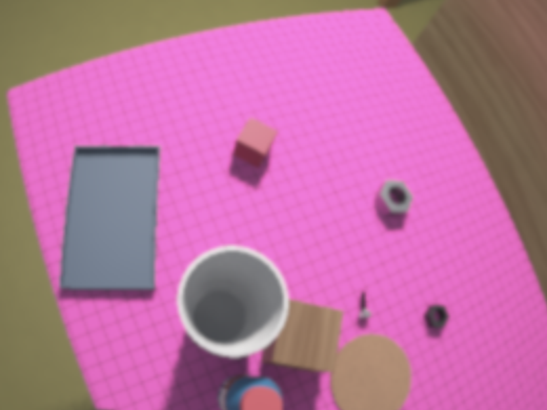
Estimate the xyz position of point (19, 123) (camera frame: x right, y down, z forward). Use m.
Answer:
(-0.290, -0.105, 0.426)

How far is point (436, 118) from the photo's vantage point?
56.2cm

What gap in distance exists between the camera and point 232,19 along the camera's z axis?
5.517 ft

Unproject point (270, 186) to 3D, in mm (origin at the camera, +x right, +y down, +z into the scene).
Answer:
(-3, -21, 462)

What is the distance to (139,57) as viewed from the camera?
49.1 centimetres

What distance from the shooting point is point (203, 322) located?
0.387 m

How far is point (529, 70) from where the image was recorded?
1.877ft

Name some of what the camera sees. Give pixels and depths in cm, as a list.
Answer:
- nut [432, 320]: 43.2 cm
- tray [110, 219]: 40.5 cm
- bottle [253, 402]: 28.0 cm
- cup [232, 301]: 40.1 cm
- block [306, 339]: 35.1 cm
- coaster [371, 379]: 40.2 cm

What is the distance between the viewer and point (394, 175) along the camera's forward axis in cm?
50.6

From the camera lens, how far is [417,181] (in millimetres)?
512

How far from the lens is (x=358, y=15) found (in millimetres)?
608
